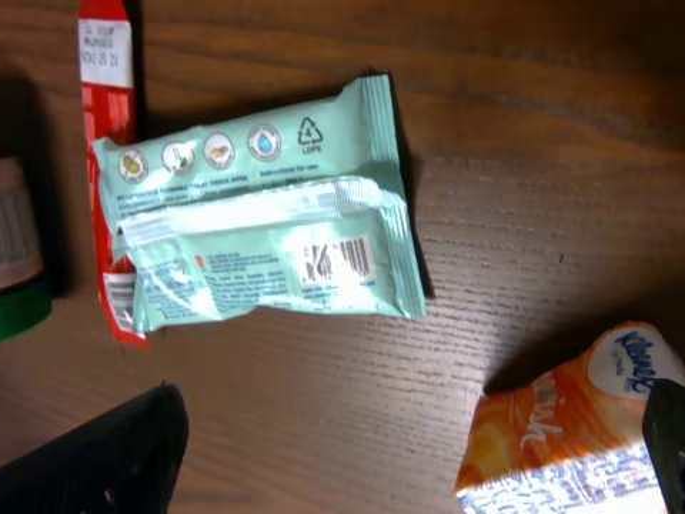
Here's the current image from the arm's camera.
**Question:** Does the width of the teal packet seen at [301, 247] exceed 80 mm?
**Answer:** no

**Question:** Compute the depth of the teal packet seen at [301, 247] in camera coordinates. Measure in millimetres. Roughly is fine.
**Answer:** 169 mm

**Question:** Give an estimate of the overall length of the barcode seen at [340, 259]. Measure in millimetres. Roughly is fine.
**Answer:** 25 mm

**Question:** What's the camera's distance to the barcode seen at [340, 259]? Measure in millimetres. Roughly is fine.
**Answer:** 168 mm

